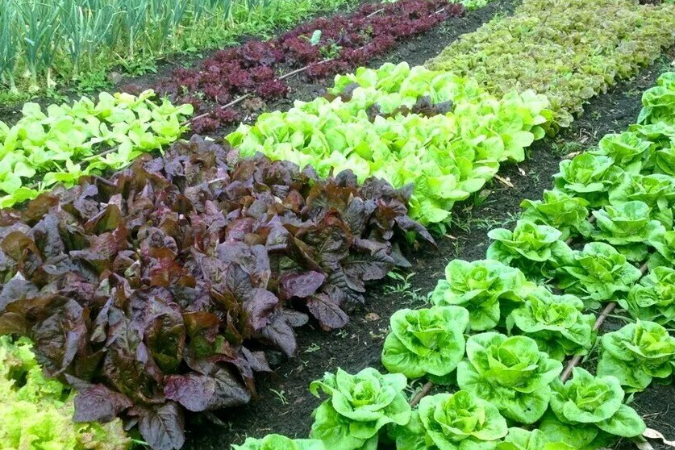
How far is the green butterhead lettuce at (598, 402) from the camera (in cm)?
243.8
